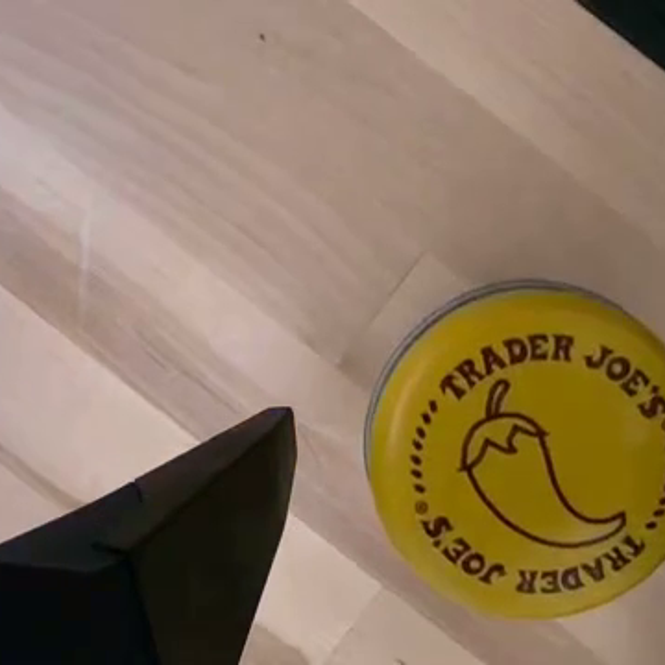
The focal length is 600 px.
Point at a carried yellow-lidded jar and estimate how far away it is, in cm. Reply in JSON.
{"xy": [536, 459], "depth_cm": 8.4}
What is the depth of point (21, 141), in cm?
19.0
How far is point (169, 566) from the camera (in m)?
0.064
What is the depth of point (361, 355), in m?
0.190
